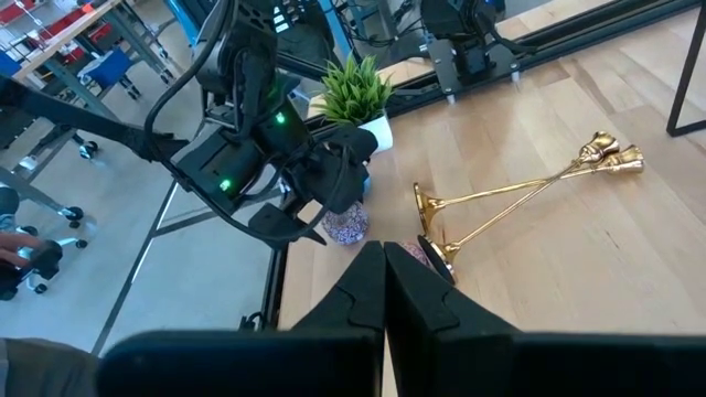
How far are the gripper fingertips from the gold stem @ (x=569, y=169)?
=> 39.0 centimeters
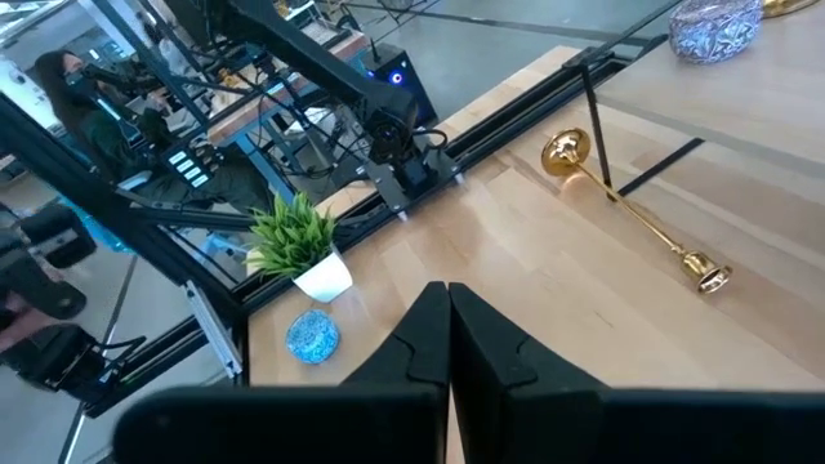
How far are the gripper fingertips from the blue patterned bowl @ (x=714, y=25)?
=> 36.2 centimeters
